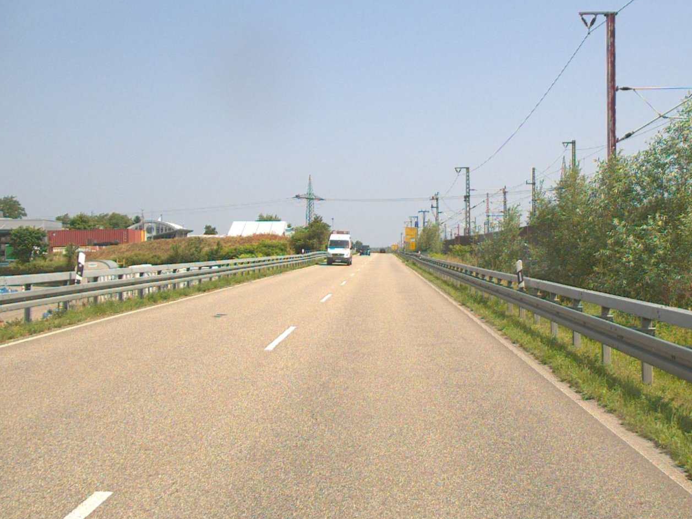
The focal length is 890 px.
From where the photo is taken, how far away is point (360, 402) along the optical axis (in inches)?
347

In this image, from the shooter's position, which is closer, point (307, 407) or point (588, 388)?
point (307, 407)

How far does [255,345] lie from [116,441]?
22.7 feet

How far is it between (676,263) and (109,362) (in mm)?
13286

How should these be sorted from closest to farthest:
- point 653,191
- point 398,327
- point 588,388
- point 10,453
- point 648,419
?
point 10,453 < point 648,419 < point 588,388 < point 398,327 < point 653,191

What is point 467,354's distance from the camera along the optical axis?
12.9m

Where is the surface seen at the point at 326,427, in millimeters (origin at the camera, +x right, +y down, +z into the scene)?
(-167, 1364, 7601)

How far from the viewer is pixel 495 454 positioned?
659 cm

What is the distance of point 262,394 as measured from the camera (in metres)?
9.24

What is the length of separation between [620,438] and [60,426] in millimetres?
4619

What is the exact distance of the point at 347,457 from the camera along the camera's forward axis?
6.50 metres

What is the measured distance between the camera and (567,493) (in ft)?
18.1

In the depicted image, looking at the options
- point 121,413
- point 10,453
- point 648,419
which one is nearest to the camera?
point 10,453

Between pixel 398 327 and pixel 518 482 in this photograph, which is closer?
pixel 518 482

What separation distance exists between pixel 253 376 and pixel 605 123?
104 feet

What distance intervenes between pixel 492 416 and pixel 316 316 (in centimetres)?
1178

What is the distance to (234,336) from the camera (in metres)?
15.4

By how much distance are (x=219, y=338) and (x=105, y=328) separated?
2.70 metres

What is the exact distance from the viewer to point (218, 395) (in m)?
9.16

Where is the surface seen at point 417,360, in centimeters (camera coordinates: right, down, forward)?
(98, 132, 1213)

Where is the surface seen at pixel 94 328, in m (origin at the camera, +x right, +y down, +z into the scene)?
(-4.48, 1.18, 16.25)

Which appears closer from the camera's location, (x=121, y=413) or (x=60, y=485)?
(x=60, y=485)

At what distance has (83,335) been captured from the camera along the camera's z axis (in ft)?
49.7
